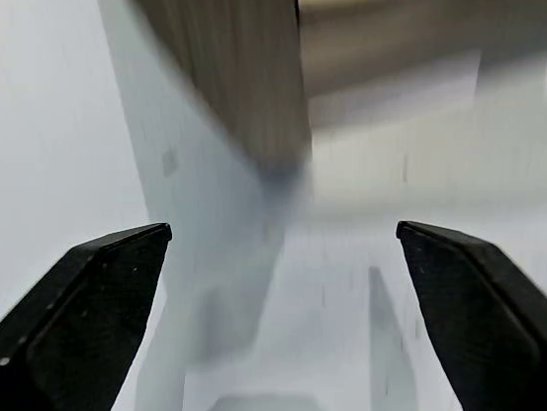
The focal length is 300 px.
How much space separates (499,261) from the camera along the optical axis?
0.061 meters

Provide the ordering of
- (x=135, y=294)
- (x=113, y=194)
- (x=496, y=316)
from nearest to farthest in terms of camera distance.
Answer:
(x=496, y=316) < (x=135, y=294) < (x=113, y=194)

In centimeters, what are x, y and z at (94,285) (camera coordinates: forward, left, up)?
(6.6, 3.8, -1.7)

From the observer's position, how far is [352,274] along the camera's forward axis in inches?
4.72

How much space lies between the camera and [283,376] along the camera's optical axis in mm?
113

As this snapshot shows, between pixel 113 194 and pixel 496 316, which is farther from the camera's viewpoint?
pixel 113 194

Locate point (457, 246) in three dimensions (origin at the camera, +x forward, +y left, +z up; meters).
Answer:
(0.067, -0.042, -0.009)

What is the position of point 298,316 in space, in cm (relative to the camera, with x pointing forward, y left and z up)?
(11.8, -1.0, -4.4)

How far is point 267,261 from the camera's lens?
0.125m

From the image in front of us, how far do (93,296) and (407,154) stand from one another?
124 millimetres

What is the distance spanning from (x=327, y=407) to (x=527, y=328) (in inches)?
3.24

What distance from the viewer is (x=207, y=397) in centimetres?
11.4

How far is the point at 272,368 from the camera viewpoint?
11.4 centimetres

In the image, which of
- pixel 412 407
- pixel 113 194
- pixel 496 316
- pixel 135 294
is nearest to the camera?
pixel 496 316

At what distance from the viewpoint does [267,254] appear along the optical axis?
0.126 m

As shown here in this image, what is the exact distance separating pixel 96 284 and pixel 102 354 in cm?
1.6

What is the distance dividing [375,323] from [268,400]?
0.050 metres

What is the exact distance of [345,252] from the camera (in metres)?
0.123

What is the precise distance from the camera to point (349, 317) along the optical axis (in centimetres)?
11.6

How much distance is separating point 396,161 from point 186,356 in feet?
0.387

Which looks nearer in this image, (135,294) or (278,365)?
(135,294)

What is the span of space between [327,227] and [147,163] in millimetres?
86

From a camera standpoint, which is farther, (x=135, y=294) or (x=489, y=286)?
(x=135, y=294)
